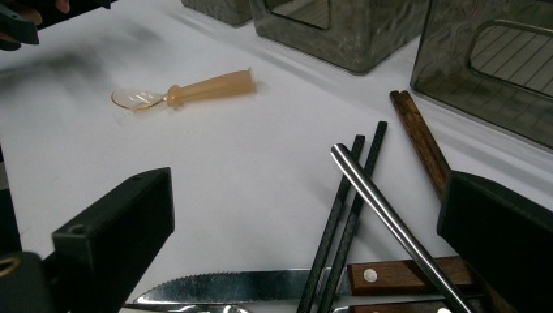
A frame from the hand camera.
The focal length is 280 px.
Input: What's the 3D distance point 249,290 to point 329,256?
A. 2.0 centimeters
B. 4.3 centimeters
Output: B. 4.3 centimeters
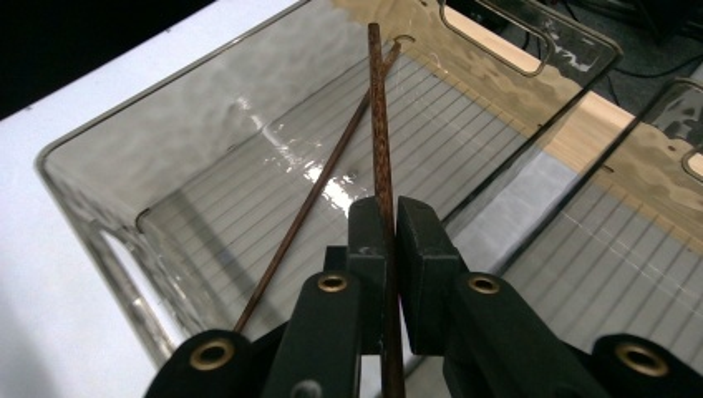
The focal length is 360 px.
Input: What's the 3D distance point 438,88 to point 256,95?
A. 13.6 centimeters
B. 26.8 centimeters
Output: A. 13.6 centimeters
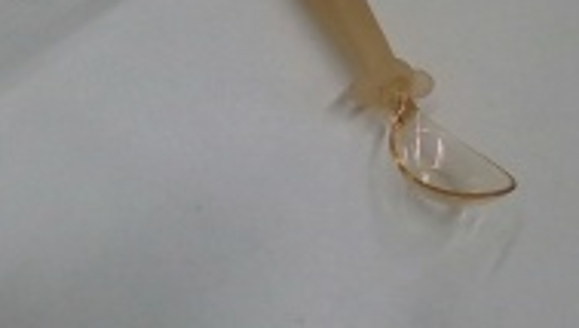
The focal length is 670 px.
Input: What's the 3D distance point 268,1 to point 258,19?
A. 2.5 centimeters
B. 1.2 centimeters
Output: B. 1.2 centimeters
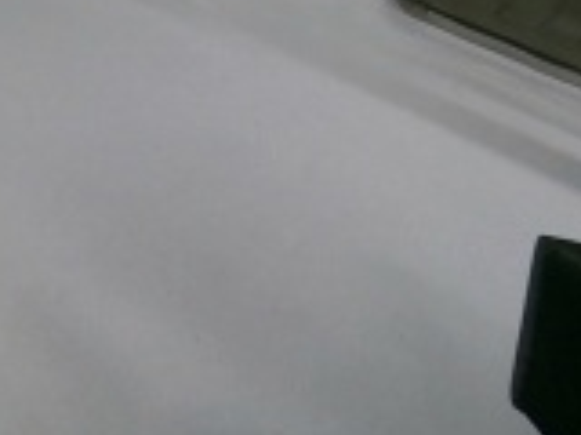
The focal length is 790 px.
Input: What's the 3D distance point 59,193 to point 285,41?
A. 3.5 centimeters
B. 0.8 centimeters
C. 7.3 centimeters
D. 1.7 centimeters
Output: C. 7.3 centimeters
